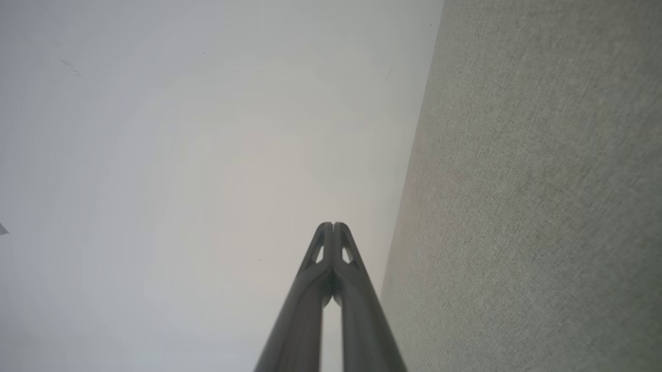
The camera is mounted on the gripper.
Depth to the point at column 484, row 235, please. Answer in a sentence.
The depth is 19.6cm.
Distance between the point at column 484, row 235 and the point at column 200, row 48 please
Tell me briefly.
Straight line: 45.9cm.
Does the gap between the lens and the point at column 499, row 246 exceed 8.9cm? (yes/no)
yes
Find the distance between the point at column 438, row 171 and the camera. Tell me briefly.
About 27.9cm.
